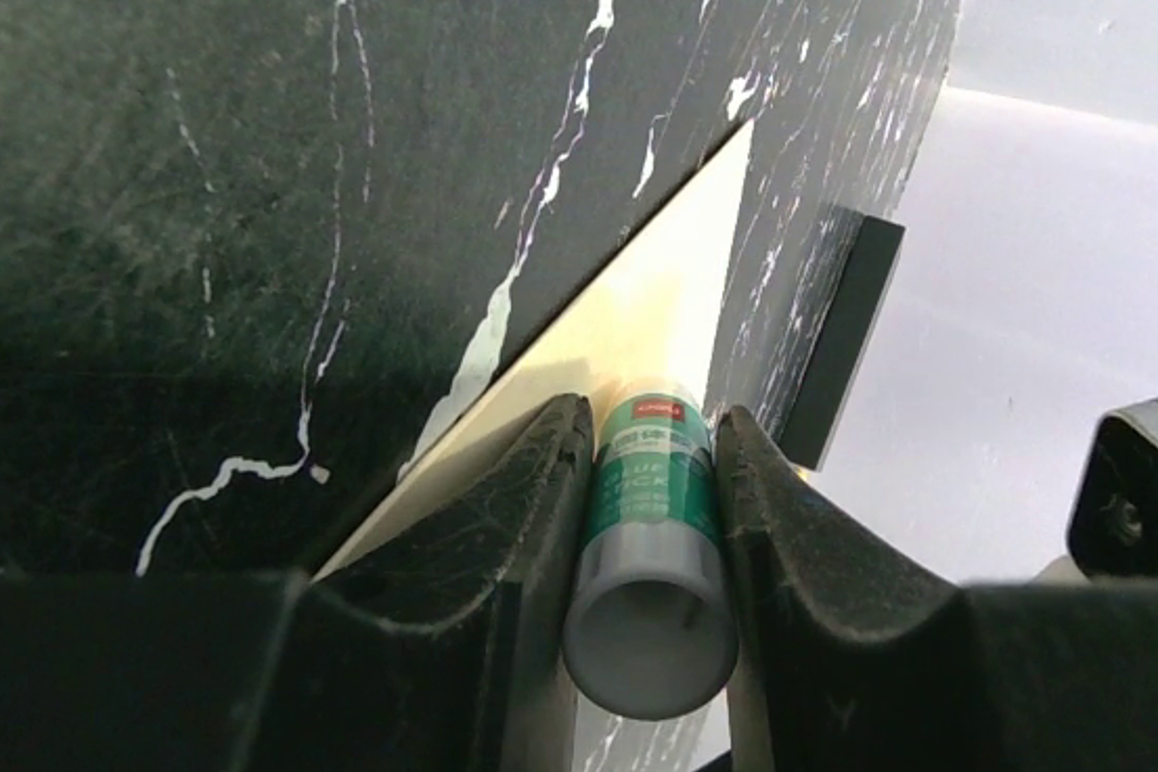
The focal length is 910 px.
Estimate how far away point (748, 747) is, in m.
0.097
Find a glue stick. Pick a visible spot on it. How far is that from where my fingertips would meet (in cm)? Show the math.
Where the fingertips would meet: at (649, 422), depth ≈ 14.9 cm
Glue stick: at (652, 620), depth ≈ 10.5 cm
Forward = object depth − fingertip depth = 10.5 − 14.9 = -4.4 cm
Right of the fingertips ≈ 0.1 cm
Down from the fingertips ≈ 1.8 cm
Straight-line distance = √(forward² + right² + down²) = √((-4.4)² + 0.1² + 1.8²) = 4.8 cm
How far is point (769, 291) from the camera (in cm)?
31.7
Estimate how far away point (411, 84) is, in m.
0.085
